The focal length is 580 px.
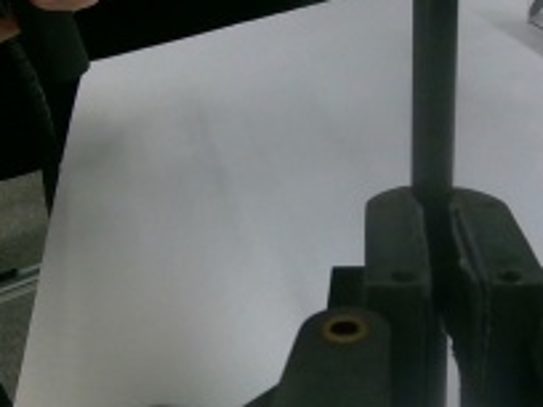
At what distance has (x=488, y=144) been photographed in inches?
11.15

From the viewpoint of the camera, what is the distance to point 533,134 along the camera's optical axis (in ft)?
0.919

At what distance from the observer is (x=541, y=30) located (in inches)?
14.06

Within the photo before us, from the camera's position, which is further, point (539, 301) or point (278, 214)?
point (278, 214)

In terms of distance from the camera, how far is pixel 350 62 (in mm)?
391

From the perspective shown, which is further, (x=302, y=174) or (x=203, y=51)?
(x=203, y=51)

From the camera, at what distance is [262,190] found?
12.08 inches

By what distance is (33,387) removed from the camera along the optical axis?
0.817 ft

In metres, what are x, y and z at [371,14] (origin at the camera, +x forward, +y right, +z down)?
(0.446, 0.079, -0.148)

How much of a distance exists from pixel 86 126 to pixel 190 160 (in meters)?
0.110

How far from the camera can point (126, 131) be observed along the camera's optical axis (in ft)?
1.305

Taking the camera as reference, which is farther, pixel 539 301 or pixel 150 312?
pixel 150 312

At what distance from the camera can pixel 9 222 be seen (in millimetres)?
1658

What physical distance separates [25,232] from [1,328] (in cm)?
32.9

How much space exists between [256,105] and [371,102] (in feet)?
0.251

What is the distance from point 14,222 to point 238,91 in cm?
140.6

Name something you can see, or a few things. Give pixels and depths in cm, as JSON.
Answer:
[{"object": "pen", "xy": [432, 83], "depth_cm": 7.6}]

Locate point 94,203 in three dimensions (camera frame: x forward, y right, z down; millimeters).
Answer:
(340, -94, 0)
